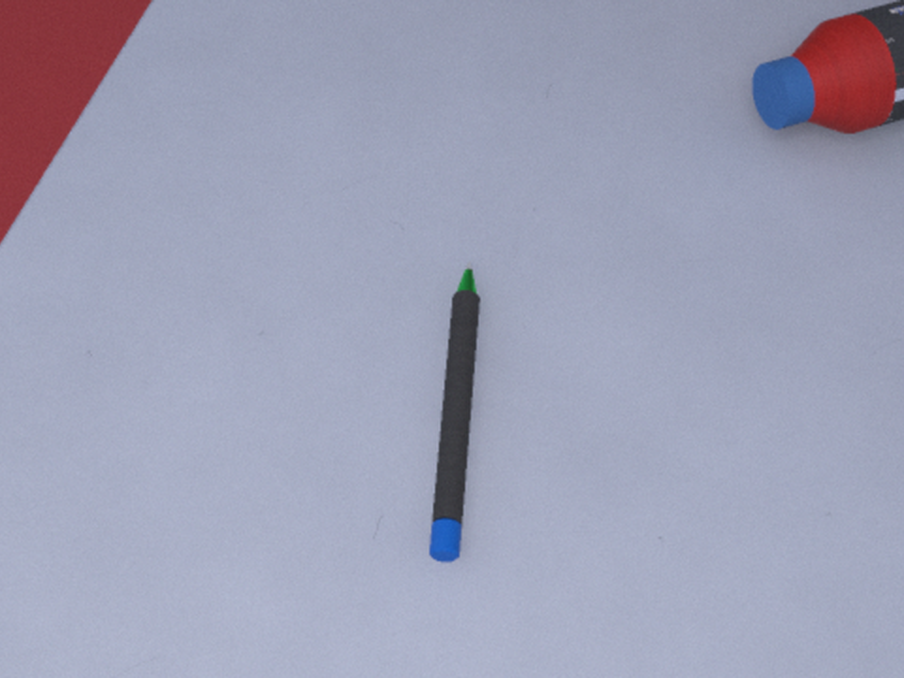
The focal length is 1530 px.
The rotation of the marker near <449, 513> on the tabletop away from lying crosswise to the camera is 86 deg.
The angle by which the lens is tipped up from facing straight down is 34 deg.
